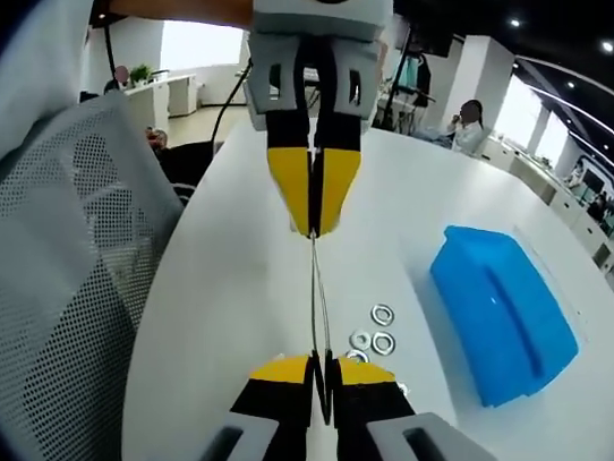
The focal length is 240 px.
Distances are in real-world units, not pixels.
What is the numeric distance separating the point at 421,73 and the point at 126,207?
233.1 cm

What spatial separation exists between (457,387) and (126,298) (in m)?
0.282

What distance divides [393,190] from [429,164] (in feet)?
0.782

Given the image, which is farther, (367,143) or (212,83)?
(212,83)

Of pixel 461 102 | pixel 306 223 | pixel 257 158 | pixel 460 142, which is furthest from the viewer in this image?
pixel 461 102

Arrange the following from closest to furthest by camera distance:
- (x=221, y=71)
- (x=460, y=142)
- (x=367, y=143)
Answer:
(x=367, y=143)
(x=460, y=142)
(x=221, y=71)

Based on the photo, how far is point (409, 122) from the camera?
2.031 m

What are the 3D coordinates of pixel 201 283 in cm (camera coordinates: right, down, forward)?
(-8.6, 4.1, 17.7)

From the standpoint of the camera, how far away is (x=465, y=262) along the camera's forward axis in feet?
0.550

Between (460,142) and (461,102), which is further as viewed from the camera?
(461,102)

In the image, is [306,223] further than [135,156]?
No

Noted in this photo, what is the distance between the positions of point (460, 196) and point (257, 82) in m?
0.431

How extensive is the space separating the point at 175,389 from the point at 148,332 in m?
0.048

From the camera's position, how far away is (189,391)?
0.111 meters

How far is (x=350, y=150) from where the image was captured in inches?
4.72

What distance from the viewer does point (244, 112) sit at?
3568 millimetres

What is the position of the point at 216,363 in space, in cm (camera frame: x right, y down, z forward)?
(-6.0, 8.4, 13.0)

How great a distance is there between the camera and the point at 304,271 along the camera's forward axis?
0.202m

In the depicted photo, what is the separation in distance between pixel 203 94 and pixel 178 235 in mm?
4571

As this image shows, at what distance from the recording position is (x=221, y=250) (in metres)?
0.207

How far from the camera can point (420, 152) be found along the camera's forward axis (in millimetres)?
570

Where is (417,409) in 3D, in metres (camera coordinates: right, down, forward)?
(0.073, 0.119, 0.115)

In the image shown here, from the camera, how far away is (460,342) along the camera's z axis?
157mm
